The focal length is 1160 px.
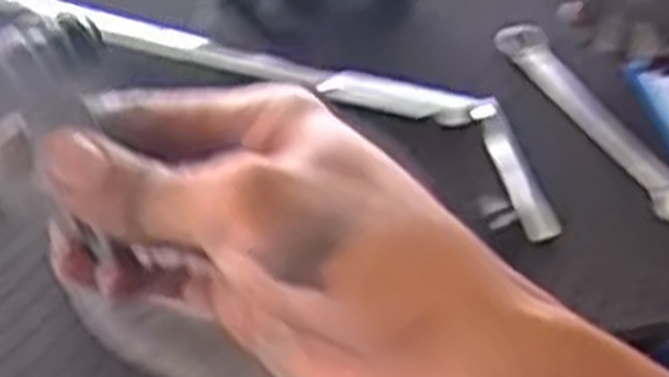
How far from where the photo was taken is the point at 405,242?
31.7cm

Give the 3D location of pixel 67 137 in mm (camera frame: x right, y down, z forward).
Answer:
(-79, -15, 339)

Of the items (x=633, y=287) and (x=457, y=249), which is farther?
(x=633, y=287)

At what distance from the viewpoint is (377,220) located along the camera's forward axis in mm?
317

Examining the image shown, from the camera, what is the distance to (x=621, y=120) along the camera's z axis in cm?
81.9

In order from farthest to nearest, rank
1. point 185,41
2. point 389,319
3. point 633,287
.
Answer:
point 185,41, point 633,287, point 389,319

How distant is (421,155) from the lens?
798 mm

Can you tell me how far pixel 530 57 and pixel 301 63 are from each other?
16.7 cm

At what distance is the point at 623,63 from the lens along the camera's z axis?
0.828 m

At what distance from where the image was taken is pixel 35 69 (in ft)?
1.125

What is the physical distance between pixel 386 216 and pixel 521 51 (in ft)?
1.853

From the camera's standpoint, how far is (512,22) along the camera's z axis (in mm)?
868

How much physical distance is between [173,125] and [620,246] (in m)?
0.451

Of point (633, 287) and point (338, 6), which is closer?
point (633, 287)

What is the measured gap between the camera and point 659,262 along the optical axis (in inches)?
29.34

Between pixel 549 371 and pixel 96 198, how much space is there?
136 millimetres

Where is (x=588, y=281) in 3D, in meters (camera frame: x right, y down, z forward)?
(0.158, 0.058, 0.730)

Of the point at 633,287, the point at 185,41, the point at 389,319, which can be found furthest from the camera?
the point at 185,41

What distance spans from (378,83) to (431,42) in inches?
2.82

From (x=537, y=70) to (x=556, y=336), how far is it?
0.556 m

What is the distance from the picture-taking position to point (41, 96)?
342mm

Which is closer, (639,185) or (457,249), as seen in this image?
(457,249)

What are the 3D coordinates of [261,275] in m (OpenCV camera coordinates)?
(-0.020, 0.024, 0.313)
